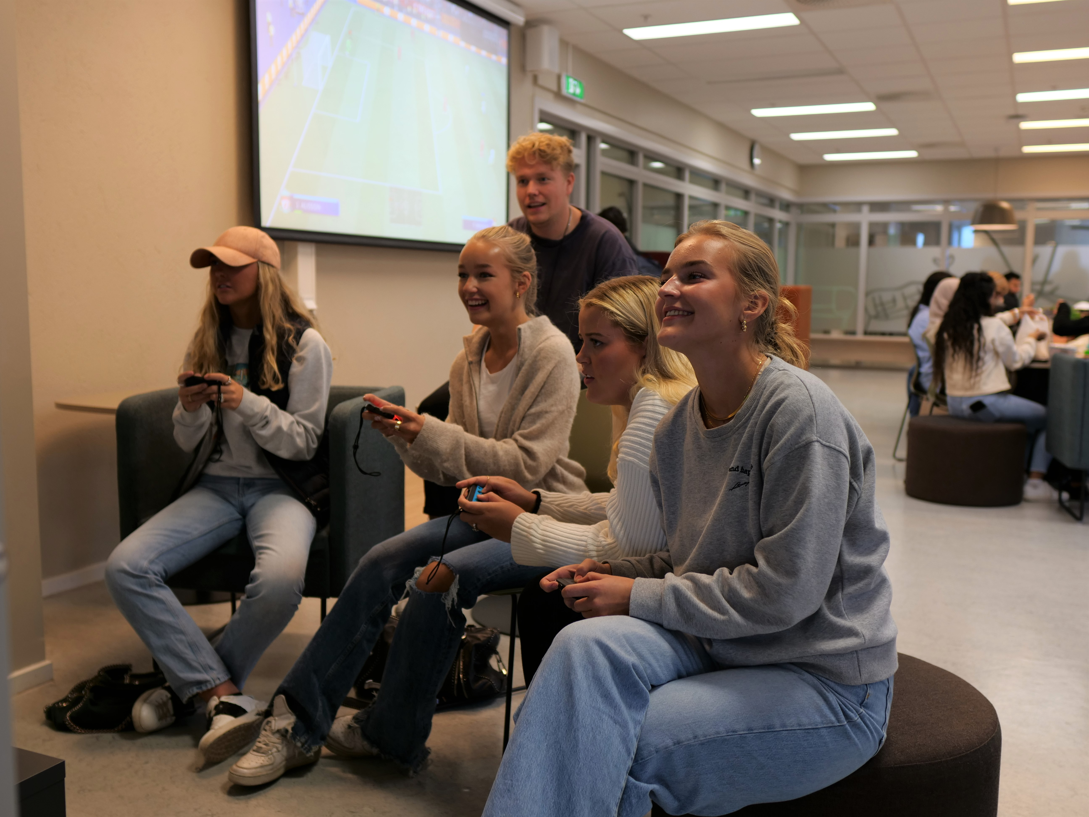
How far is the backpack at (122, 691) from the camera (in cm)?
262.0
